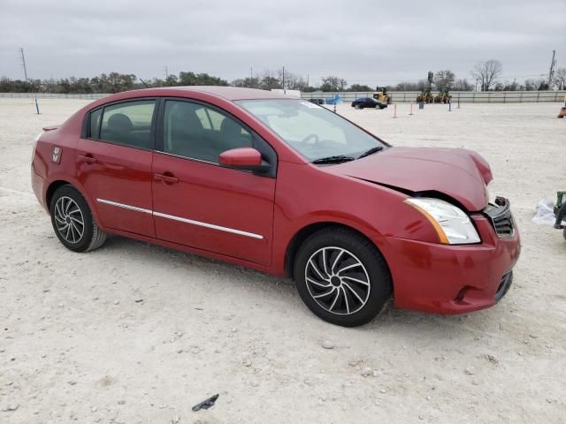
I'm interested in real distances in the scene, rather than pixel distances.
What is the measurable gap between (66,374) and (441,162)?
296 cm

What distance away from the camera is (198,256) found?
4.62 meters

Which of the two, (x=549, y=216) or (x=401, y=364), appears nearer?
(x=401, y=364)

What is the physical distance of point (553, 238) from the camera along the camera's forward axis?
5.08 metres

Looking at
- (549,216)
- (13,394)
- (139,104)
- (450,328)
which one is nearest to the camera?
(13,394)

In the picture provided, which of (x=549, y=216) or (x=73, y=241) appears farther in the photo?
(x=549, y=216)

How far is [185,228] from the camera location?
386cm

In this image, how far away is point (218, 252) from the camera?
3.75m

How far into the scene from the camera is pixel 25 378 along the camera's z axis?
2770 millimetres

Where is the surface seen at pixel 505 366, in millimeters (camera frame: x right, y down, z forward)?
(1354, 939, 2857)

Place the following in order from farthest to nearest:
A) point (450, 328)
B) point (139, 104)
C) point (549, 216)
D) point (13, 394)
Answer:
point (549, 216), point (139, 104), point (450, 328), point (13, 394)

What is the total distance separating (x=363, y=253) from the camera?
119 inches

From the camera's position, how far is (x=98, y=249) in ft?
15.9

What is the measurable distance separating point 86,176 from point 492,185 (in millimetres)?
6178

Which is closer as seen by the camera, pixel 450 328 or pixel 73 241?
pixel 450 328

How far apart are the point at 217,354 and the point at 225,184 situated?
49.2 inches

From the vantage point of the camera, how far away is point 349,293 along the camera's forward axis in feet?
10.4

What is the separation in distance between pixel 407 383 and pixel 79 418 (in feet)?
5.90

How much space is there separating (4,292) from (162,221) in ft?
4.66

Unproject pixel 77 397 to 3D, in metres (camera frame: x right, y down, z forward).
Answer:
(-1.14, 1.03, 2.59)

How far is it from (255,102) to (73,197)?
2089 mm

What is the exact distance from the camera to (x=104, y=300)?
375cm

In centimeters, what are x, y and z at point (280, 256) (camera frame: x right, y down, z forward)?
(-2, 33, 342)
